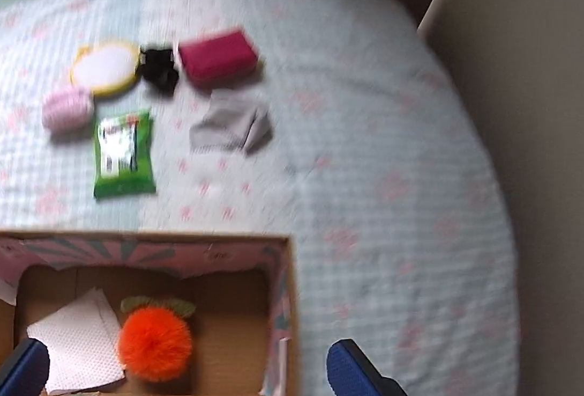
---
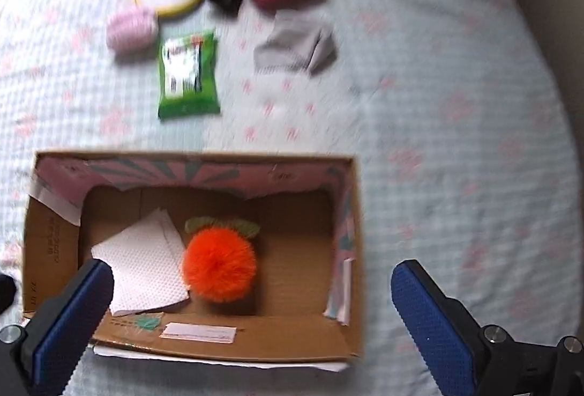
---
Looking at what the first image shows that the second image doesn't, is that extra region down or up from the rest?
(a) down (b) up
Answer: b
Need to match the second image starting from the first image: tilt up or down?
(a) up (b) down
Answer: b
